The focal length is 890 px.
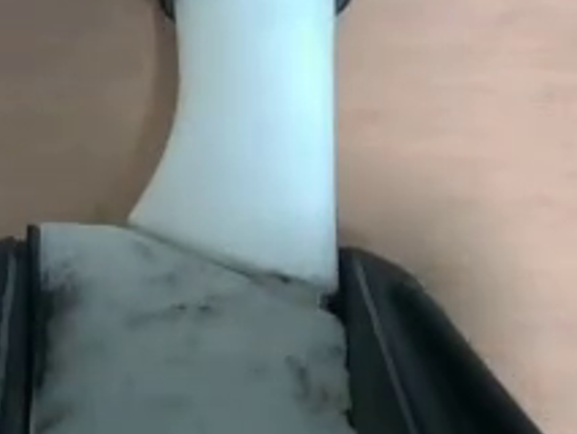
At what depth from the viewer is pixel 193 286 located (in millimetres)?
119

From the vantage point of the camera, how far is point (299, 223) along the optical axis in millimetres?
123

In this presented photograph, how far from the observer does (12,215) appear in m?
0.138

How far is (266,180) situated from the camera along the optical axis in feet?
0.404
